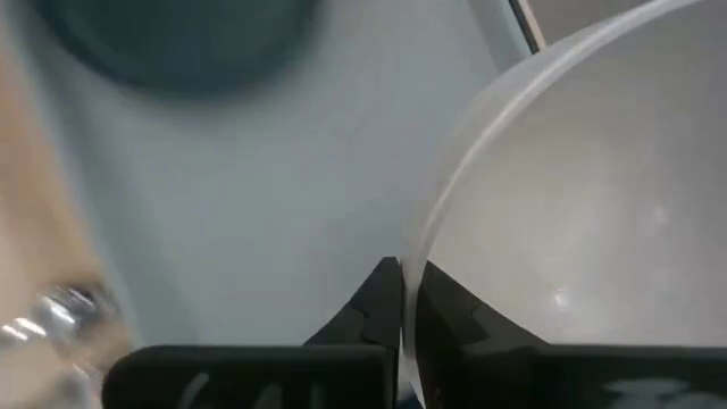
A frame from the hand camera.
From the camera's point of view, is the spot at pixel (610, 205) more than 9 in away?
no

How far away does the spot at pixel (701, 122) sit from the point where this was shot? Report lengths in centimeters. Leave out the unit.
11.4

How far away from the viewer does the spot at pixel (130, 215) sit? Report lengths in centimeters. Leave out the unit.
25.4

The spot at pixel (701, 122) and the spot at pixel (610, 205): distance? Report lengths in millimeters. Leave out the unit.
35

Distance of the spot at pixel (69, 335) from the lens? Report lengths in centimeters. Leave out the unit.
24.6

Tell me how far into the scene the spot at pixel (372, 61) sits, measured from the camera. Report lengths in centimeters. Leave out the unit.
29.7

